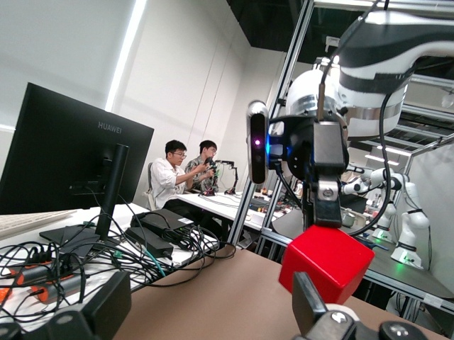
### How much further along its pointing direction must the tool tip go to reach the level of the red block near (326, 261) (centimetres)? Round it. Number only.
8

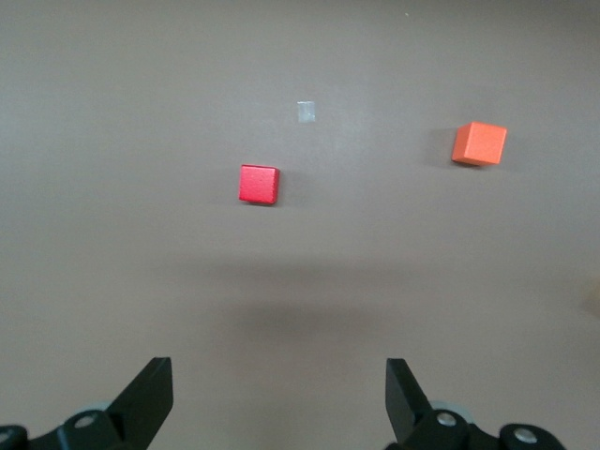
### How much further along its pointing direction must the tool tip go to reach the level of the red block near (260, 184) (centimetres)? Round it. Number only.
35

